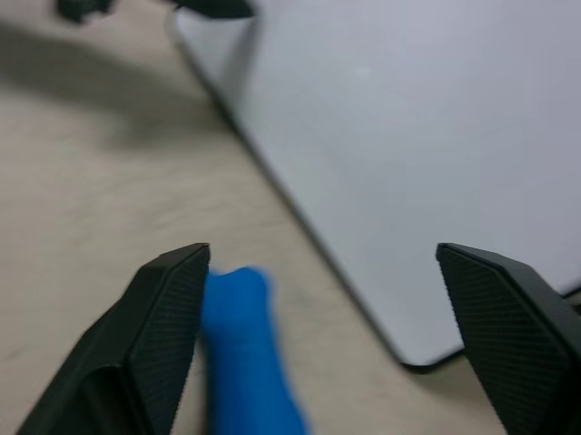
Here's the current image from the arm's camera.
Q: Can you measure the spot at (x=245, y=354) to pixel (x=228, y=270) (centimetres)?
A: 5.4 cm
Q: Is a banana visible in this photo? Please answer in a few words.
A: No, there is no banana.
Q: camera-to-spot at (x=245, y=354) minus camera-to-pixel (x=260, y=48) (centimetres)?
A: -11.1 cm
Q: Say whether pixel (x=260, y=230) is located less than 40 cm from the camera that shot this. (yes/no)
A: yes
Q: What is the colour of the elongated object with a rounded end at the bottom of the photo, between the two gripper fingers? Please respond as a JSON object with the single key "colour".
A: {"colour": "blue"}
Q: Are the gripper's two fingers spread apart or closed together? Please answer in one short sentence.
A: The gripper's two fingers are spread apart.
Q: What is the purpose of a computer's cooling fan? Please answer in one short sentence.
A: A cooling fan moves air through a computer to prevent its components from overheating.
